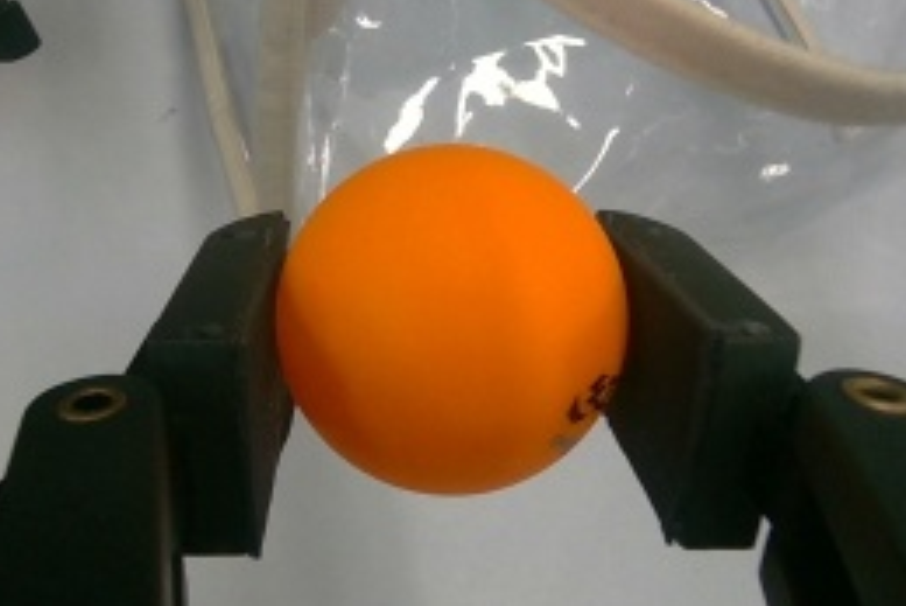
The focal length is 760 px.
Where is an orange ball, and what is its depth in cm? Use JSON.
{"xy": [453, 288], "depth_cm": 8.4}
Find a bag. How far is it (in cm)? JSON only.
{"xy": [725, 36], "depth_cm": 8.9}
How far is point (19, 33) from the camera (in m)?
0.247
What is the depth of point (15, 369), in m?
0.302
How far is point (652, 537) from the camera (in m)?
0.264
